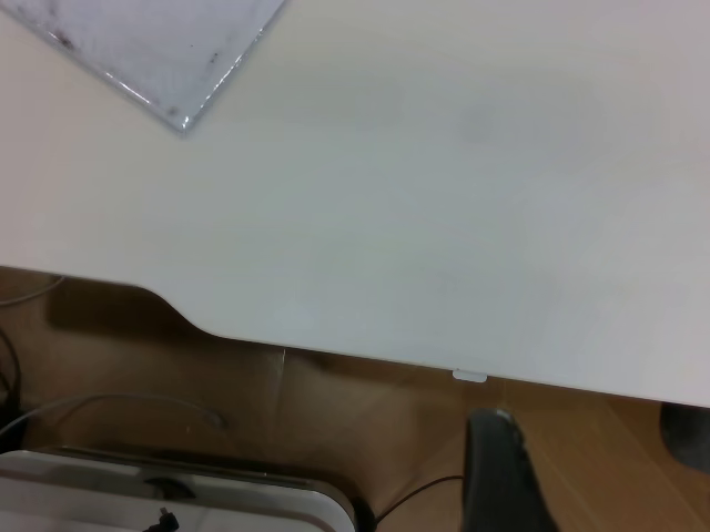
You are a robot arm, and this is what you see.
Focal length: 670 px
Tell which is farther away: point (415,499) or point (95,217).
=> point (415,499)
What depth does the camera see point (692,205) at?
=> 43.2 cm
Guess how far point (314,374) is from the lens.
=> 127.4 cm
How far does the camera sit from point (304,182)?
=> 44.2 cm
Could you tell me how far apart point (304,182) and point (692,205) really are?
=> 24.8 cm
